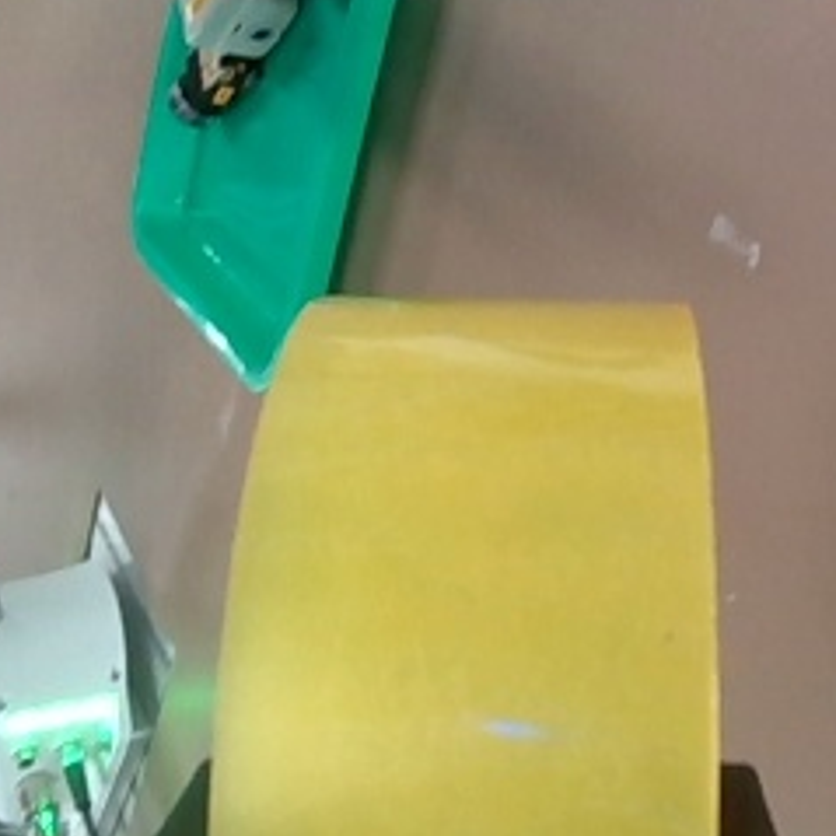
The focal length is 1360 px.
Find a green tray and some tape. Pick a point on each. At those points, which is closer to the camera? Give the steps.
Green tray: pixel (243, 190), depth ≈ 84.7 cm
Tape: pixel (463, 813), depth ≈ 12.6 cm
Comparison: 12.6 < 84.7
Closer to the camera: tape
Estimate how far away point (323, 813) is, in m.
0.127
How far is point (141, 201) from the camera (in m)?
0.917
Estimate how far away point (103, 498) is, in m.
1.048
